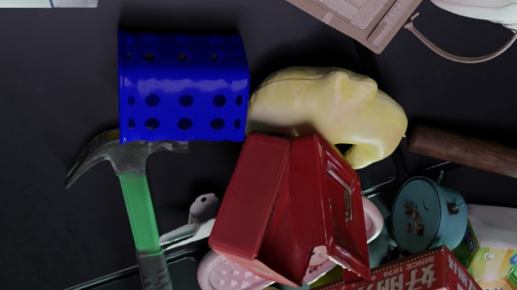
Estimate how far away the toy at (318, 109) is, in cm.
88.2
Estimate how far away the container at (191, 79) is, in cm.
82.1
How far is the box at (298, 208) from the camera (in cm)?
88.3
